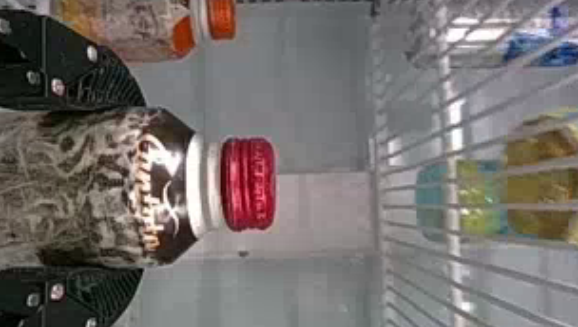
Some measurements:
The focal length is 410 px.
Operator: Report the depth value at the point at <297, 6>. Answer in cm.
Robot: 46.6 cm
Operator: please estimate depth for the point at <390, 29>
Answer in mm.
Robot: 423 mm
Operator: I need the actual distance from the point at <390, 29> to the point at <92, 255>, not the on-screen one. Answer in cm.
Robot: 36.5 cm
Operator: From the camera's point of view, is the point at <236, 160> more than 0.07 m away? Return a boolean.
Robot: true
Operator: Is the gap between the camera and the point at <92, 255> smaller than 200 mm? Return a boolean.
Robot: true
